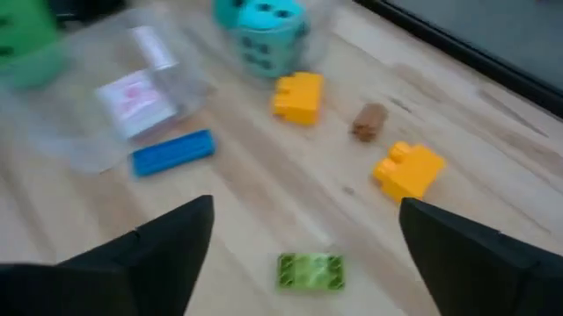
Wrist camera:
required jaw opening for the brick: 3 cm
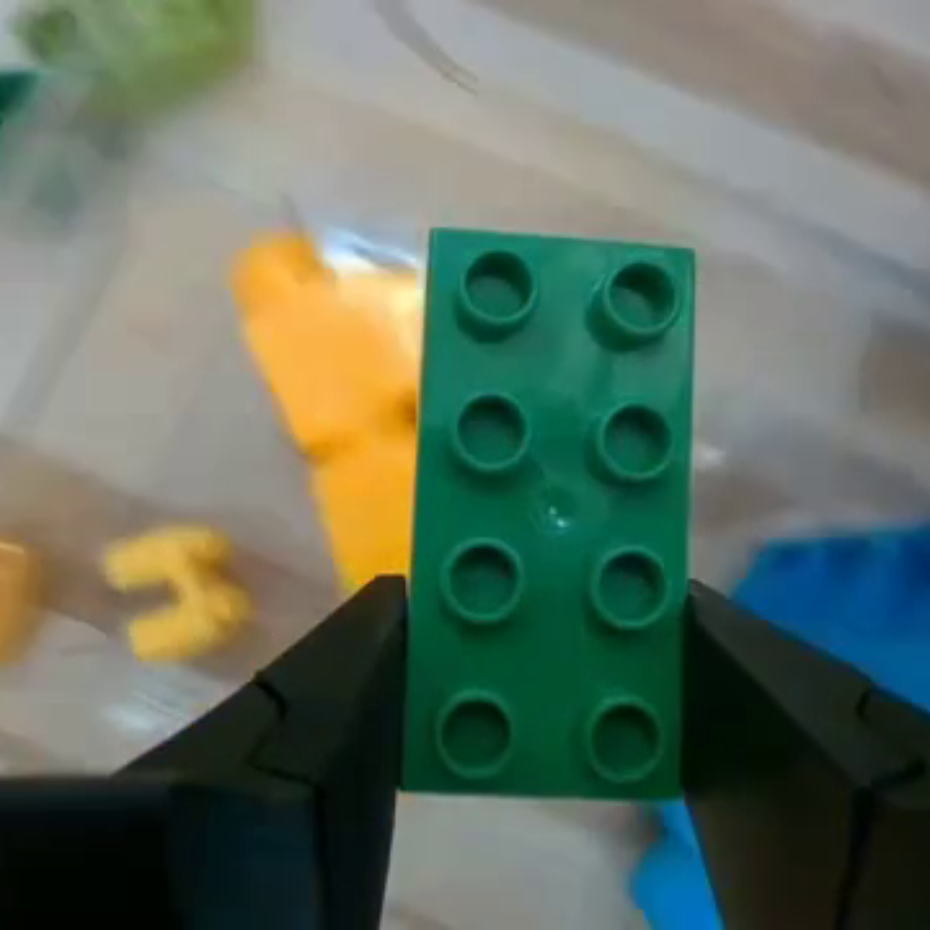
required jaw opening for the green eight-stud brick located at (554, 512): 3 cm
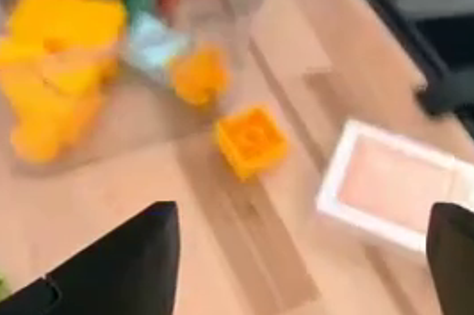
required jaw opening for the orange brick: 4 cm
